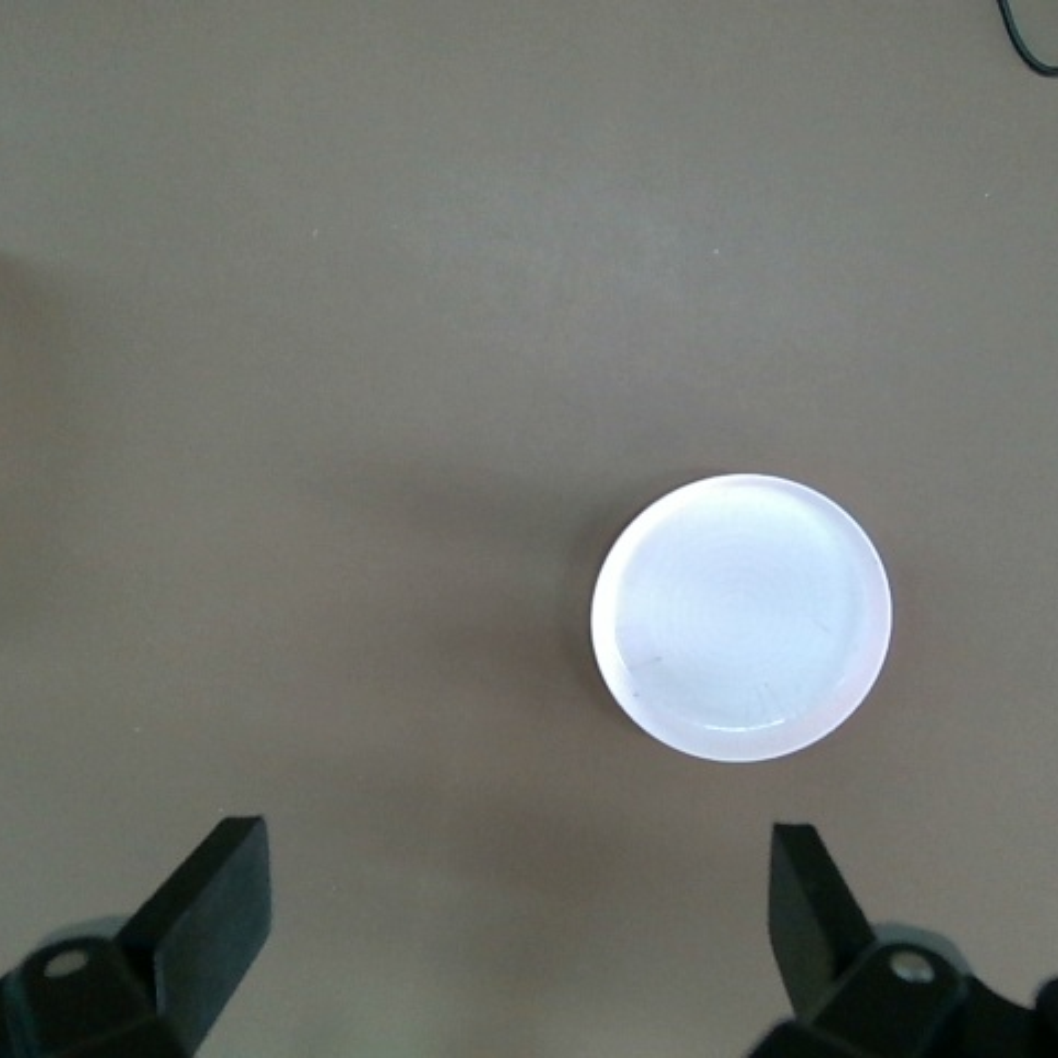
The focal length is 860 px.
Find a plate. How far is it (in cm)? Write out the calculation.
Position in the image: (743, 605)
Edge pixels: (637, 722), (845, 514)
Size in the image = √((845 - 637)² + (722 - 514)²) = 294 px
Actual size ≈ 18.5 cm
Depth = focal length × actual size / size in the image = 860 × 18.5 / 294 = 54.1 cm
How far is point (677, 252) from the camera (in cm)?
50.6
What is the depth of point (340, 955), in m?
0.598
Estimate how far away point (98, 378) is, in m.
0.531
